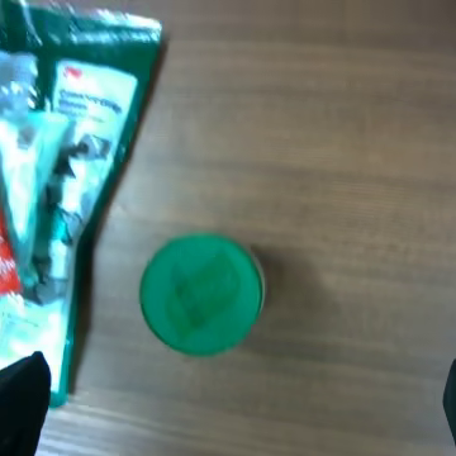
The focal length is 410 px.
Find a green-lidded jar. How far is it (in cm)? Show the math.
Location: (203, 294)
Edge pixels: (173, 349), (229, 238)
Apparent span = √((229 − 173)² + (349 − 238)²) = 124 px
True span ≈ 6.6 cm
Distance = focal length × true span / apparent span = 410 × 6.6 / 124 = 21.8 cm
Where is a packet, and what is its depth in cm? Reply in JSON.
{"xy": [23, 190], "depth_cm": 27.8}
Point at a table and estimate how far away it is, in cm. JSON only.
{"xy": [417, 190], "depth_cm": 29.5}
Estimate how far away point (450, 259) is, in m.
0.290
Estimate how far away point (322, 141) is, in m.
0.302
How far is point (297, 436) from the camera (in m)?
0.291
